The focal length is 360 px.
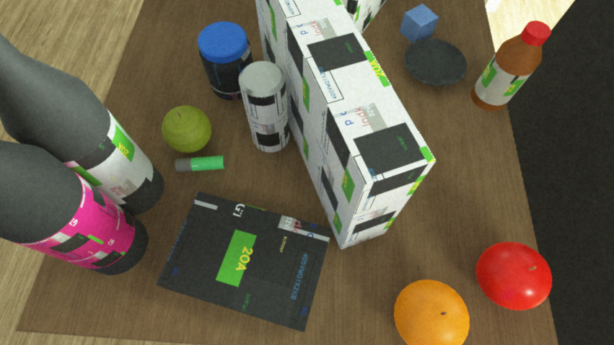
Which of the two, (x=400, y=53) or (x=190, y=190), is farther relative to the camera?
(x=400, y=53)

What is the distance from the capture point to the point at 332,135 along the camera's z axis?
315mm

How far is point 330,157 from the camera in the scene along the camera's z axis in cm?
34.9

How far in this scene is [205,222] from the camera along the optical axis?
44.5 cm

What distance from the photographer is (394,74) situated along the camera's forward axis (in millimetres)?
579

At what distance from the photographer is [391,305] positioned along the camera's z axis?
0.423m

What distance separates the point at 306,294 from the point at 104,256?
0.224 m

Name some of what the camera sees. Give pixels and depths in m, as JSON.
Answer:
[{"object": "can", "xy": [265, 104], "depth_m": 0.409}, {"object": "cube", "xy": [418, 23], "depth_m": 0.575}, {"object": "battery", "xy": [200, 163], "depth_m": 0.485}, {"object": "bowl", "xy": [435, 62], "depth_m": 0.586}]

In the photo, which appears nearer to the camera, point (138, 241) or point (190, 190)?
point (138, 241)

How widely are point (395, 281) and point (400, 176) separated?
20.4 centimetres

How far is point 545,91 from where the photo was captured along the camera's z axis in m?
0.986

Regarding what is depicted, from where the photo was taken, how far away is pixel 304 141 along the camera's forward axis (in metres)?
0.458

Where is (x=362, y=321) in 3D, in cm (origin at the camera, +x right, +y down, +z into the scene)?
(6.5, 17.5, 41.4)

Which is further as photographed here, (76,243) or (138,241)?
(138,241)

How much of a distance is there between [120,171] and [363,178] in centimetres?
27.2

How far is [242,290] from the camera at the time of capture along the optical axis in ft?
1.341

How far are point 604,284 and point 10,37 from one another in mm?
2130

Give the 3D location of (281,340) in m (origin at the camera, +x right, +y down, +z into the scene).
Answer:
(-0.030, 0.192, 0.405)
